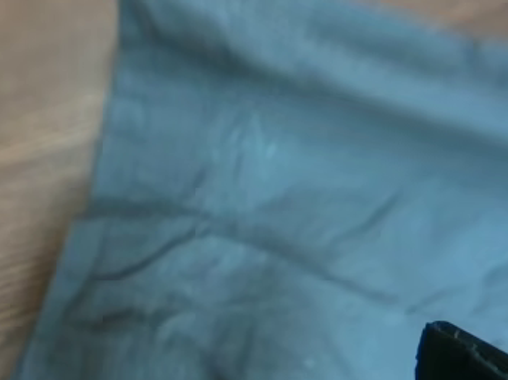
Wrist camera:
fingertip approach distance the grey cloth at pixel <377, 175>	17.9 centimetres.
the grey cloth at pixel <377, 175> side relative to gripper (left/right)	Right.
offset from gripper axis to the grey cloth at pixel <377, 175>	Right 10.7 centimetres / down 5.3 centimetres.
